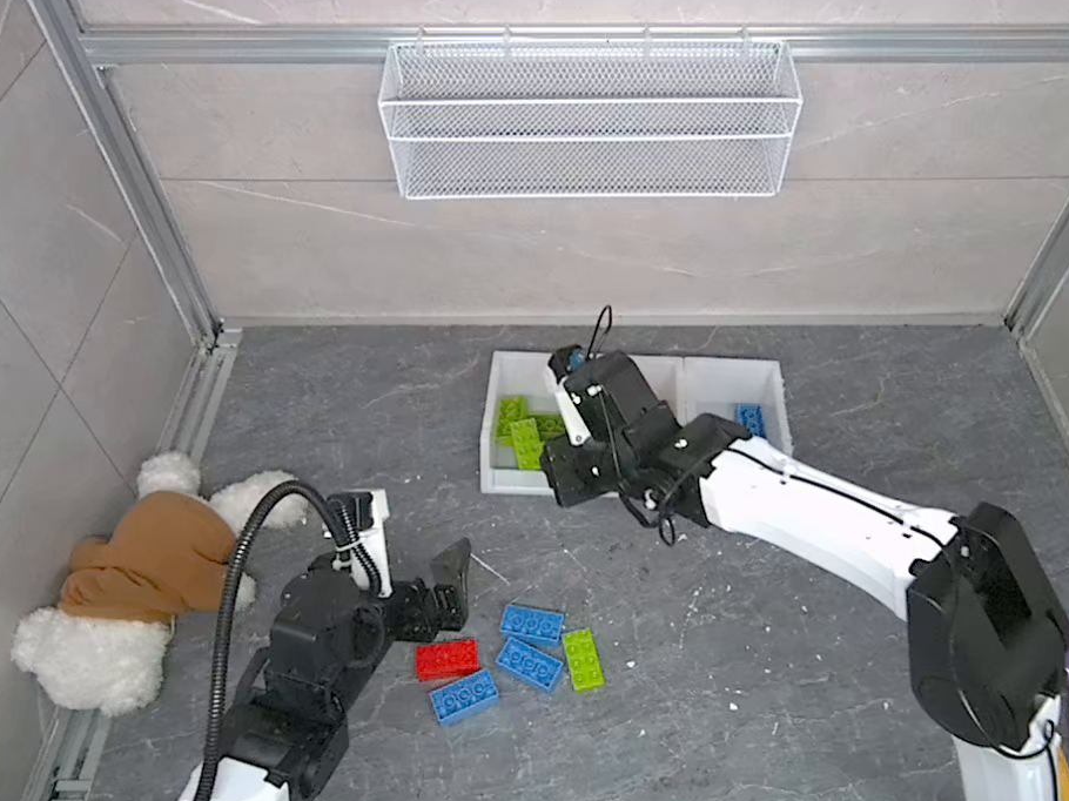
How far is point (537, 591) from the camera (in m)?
0.965
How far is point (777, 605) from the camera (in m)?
0.950
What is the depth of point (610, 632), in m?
0.935
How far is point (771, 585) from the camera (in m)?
0.969
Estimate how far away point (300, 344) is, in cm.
121.7
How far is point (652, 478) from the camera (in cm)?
67.0
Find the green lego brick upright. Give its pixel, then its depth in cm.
(585, 662), 90.4 cm
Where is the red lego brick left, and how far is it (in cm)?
(435, 660), 89.3 cm
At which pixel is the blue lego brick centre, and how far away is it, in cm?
(522, 661), 89.2 cm
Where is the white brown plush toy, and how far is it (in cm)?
(155, 571), 88.7 cm
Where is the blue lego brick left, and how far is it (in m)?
(452, 704), 0.872 m
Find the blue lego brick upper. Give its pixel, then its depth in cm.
(546, 627), 91.8 cm
